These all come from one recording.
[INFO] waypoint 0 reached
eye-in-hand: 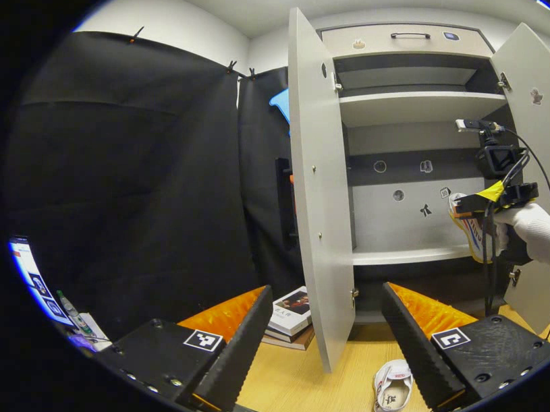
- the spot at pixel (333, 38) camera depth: 381 mm
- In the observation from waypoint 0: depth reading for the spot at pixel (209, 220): 863 mm
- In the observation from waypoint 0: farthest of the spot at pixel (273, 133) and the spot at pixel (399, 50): the spot at pixel (273, 133)
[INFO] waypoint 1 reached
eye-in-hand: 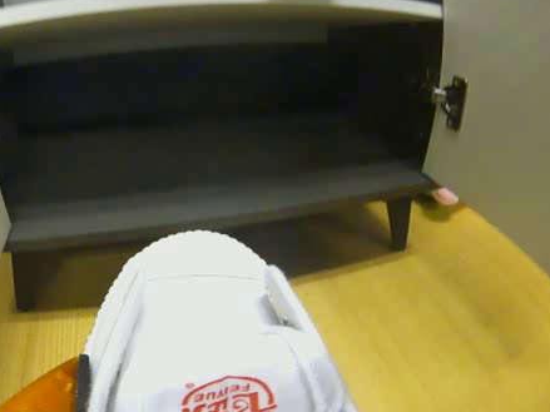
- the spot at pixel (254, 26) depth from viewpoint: 520 mm
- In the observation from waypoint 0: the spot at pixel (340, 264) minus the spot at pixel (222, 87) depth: -493 mm
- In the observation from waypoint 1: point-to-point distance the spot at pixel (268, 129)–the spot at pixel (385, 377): 355 mm
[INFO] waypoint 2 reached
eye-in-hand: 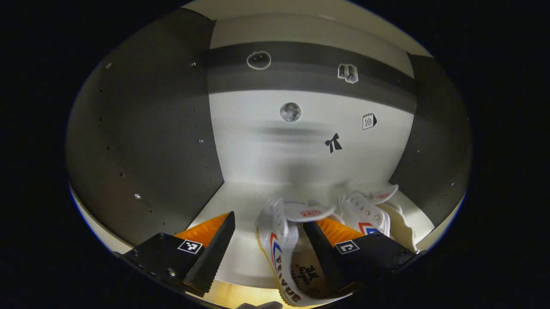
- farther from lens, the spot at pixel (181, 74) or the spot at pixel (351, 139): the spot at pixel (351, 139)
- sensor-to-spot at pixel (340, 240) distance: 78 mm
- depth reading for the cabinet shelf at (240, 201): 249 mm
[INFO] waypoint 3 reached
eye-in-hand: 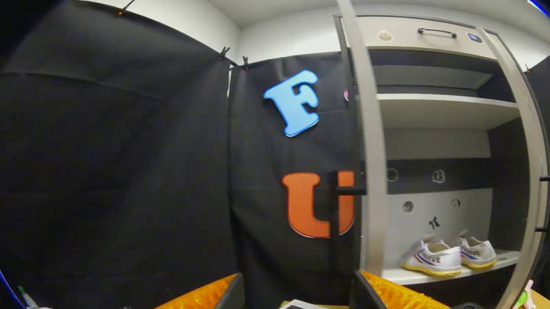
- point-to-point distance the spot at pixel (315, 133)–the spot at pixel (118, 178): 736 mm
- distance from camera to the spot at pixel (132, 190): 560 mm
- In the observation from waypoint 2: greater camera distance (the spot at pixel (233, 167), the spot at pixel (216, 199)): the spot at pixel (233, 167)
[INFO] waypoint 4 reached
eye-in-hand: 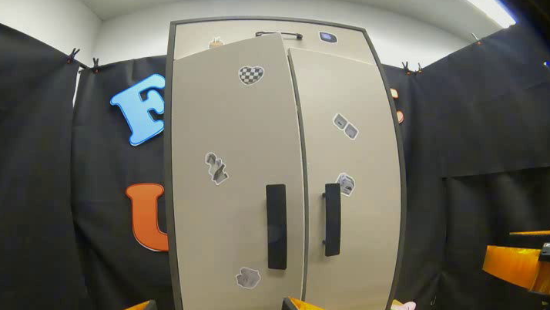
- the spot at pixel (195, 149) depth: 414 mm
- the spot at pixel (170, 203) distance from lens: 403 mm
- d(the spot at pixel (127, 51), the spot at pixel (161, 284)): 1427 mm
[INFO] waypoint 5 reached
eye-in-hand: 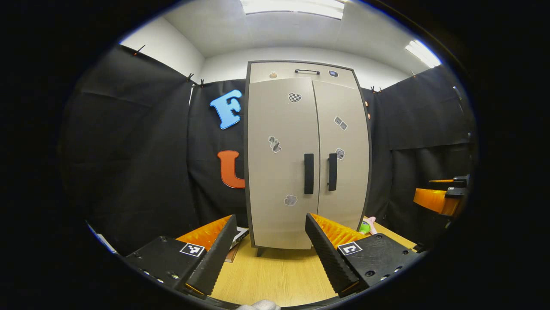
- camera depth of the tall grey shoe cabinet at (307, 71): 456 mm
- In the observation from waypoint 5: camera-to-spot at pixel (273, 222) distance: 450 mm
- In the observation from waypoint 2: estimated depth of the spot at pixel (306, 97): 204 mm
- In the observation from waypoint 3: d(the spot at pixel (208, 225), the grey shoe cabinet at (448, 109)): 869 mm
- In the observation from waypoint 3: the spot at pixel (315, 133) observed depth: 852 mm
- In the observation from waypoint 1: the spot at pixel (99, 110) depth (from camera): 491 mm
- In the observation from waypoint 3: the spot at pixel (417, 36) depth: 352 mm
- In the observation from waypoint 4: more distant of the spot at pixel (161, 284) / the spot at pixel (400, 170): the spot at pixel (161, 284)
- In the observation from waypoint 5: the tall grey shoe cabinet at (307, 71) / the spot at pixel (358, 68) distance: 1418 mm
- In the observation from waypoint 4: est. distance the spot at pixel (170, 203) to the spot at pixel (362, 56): 582 mm
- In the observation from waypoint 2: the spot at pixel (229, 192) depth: 281 mm
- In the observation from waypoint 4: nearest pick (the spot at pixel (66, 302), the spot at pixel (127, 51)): the spot at pixel (66, 302)
